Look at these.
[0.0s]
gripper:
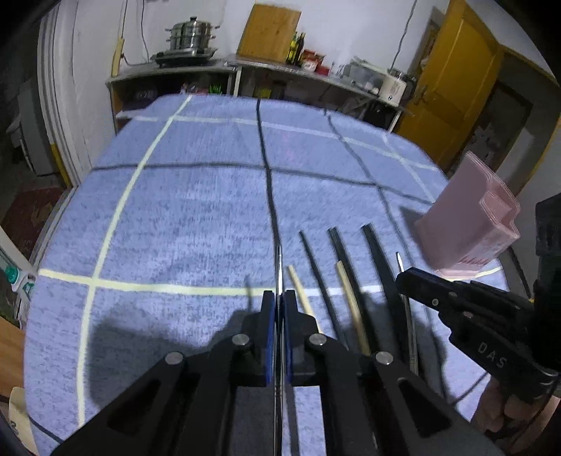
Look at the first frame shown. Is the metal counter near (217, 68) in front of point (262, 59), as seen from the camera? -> Yes.
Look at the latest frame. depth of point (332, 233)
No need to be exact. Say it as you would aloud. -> Nine inches.
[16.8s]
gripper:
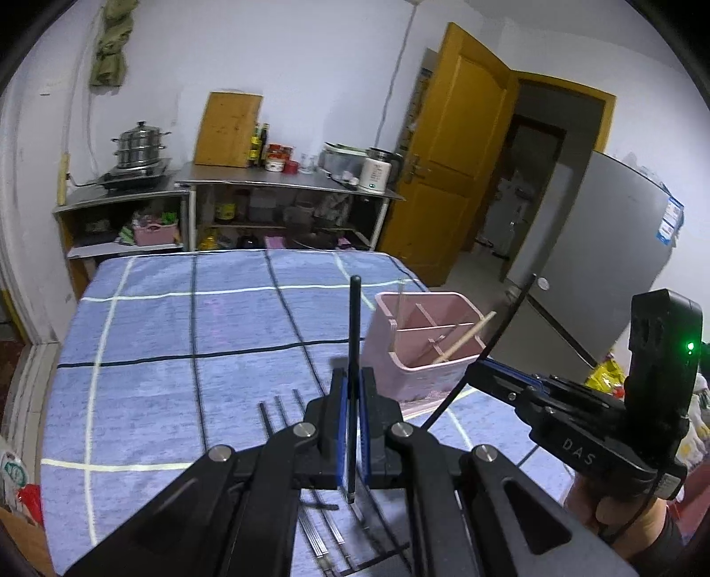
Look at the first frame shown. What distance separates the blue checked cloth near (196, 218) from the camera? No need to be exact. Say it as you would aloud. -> Eight inches.
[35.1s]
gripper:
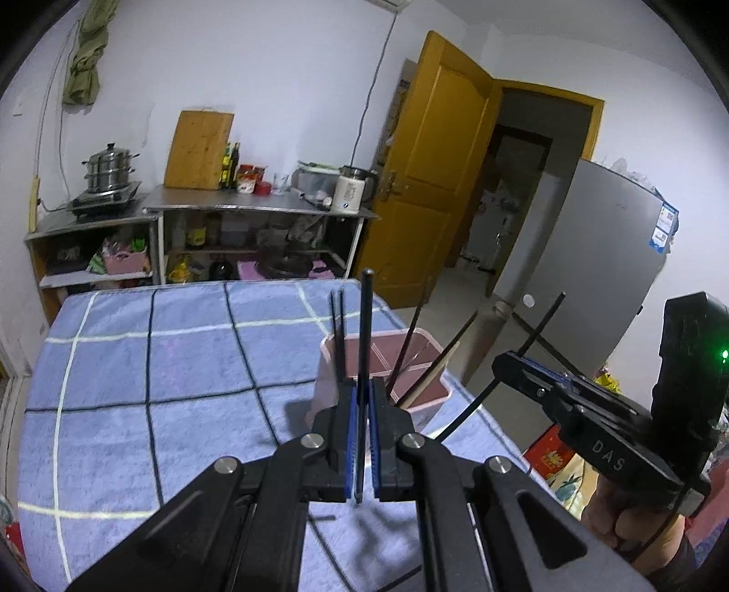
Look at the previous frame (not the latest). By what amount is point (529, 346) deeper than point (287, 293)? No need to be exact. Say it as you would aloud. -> Twenty-two inches.
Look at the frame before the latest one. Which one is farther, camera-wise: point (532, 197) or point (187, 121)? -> Point (532, 197).
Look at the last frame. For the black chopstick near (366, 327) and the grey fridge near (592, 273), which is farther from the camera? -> The grey fridge.
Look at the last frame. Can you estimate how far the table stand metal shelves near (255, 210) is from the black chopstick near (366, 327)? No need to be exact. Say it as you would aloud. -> Forty-seven inches.
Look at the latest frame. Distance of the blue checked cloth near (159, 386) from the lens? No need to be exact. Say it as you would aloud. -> Twelve inches.
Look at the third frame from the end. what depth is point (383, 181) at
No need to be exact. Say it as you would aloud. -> Twelve inches.
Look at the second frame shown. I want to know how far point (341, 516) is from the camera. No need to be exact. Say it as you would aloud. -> Nine inches.
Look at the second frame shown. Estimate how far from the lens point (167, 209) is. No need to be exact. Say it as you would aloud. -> Thirty-nine inches.
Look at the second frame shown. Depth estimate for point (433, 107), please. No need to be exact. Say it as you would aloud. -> Forty-eight inches.
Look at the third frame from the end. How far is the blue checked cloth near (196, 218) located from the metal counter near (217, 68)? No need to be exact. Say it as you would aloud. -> Forty inches.
